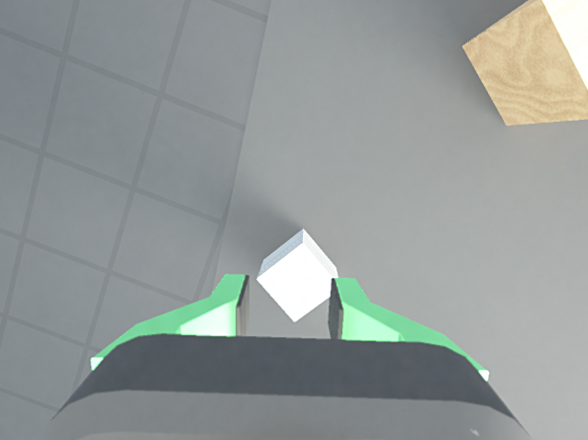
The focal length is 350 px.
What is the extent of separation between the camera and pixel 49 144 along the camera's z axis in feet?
0.636

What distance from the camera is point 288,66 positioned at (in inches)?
7.11

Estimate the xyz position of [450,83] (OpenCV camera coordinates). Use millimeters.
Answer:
(80, -70, 180)

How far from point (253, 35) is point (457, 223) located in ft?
0.485

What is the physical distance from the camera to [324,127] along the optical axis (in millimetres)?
187

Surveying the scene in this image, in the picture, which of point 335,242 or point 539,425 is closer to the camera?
point 335,242

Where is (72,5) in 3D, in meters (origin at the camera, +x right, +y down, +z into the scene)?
(-0.114, -0.110, 0.178)

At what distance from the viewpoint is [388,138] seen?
0.187 meters

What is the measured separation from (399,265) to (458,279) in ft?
0.114

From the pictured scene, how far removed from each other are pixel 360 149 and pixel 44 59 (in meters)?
0.175

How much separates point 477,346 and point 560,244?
0.242 ft

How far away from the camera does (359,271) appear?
0.668ft

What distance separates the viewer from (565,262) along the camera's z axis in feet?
0.651

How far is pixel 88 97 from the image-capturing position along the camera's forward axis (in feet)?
0.615

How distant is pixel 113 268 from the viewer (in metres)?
0.209
